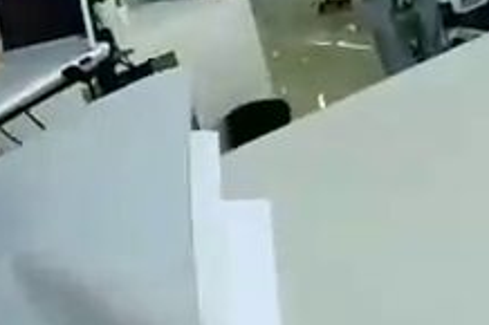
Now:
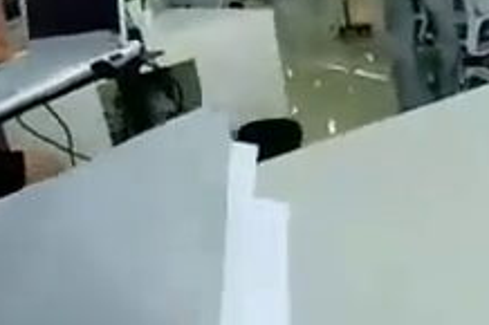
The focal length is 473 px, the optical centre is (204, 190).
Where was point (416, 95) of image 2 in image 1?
[399, 61]
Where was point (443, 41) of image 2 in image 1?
[421, 5]
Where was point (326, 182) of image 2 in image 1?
[306, 161]
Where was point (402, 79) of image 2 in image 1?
[384, 47]
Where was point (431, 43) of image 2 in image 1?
[411, 8]
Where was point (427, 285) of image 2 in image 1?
[412, 254]
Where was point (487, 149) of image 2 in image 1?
[467, 109]
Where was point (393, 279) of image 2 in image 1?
[378, 250]
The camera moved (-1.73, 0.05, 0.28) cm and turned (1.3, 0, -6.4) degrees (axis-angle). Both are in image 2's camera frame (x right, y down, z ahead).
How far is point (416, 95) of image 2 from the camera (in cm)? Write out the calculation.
Match in image 1: (399, 61)
Lens distortion: too large to triangulate
Depth by eye ≈ 254.9 cm
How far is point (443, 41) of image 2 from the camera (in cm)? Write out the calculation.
Match in image 1: (421, 5)
Lens distortion: too large to triangulate
Depth by eye ≈ 227.1 cm
